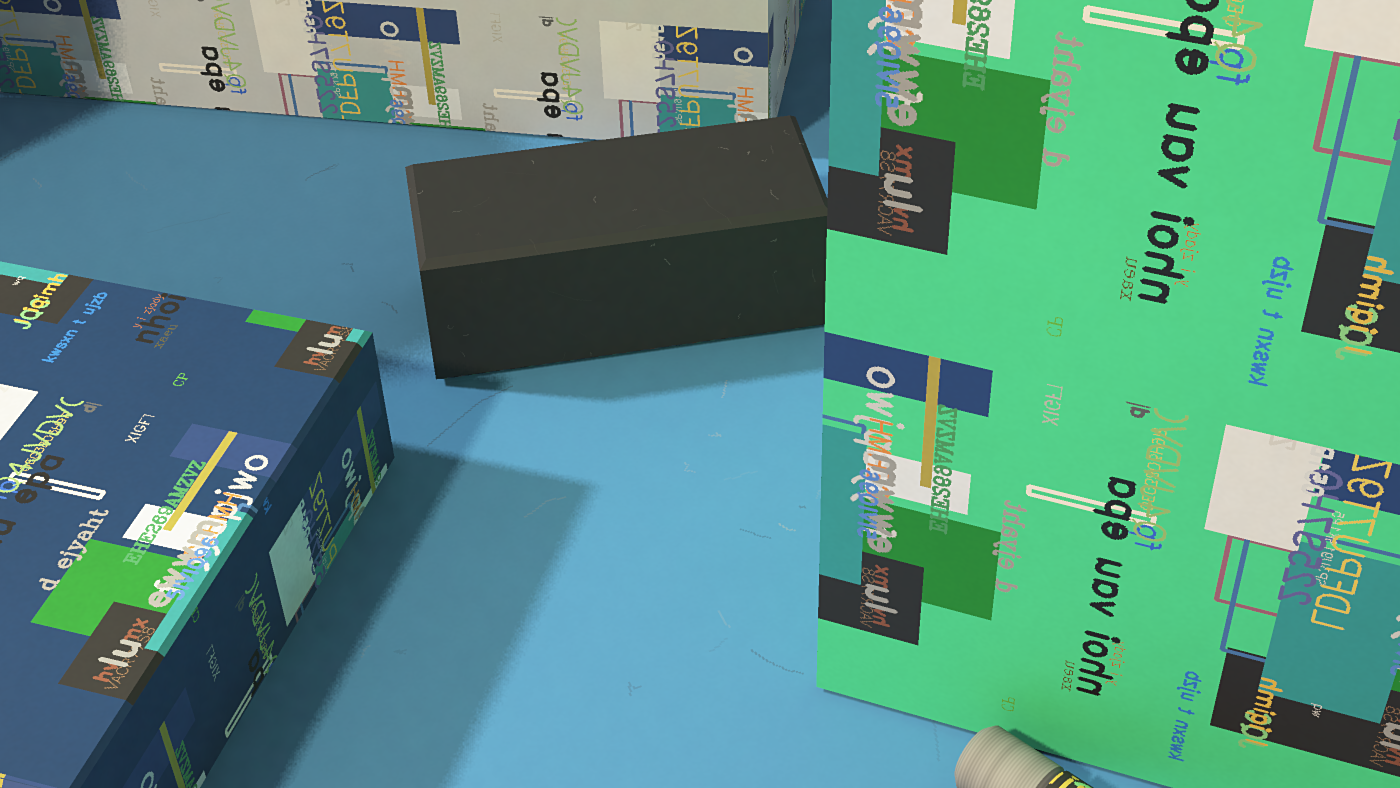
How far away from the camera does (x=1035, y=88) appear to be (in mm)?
204

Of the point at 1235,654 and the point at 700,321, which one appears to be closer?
the point at 1235,654

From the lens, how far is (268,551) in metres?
0.277

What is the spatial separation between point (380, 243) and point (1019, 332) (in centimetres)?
16.0

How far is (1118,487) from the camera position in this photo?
235mm

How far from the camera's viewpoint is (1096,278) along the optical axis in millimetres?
217

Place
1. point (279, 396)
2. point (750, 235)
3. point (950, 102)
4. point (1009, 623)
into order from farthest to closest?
point (750, 235) → point (279, 396) → point (1009, 623) → point (950, 102)

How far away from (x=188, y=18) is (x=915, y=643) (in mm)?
191

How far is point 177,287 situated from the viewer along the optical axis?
0.348 m

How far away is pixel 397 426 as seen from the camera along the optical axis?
0.321 m

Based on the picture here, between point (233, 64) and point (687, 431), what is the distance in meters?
0.123

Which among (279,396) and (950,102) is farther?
(279,396)

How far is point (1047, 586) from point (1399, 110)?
0.265ft

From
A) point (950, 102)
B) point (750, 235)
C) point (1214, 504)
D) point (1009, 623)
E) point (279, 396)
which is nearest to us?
point (950, 102)

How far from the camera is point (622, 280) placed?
321 millimetres

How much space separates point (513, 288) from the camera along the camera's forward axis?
1.043 ft

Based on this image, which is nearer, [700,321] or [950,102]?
[950,102]

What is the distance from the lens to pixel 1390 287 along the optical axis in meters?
0.204

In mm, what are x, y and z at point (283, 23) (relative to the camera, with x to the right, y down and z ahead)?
(-75, -67, 370)

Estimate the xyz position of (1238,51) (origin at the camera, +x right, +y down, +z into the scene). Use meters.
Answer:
(0.051, -0.032, 0.193)

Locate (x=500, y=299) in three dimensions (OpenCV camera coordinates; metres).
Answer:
(-0.031, -0.015, 0.319)

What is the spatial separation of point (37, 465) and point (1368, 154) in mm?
178

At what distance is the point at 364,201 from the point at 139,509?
107 millimetres
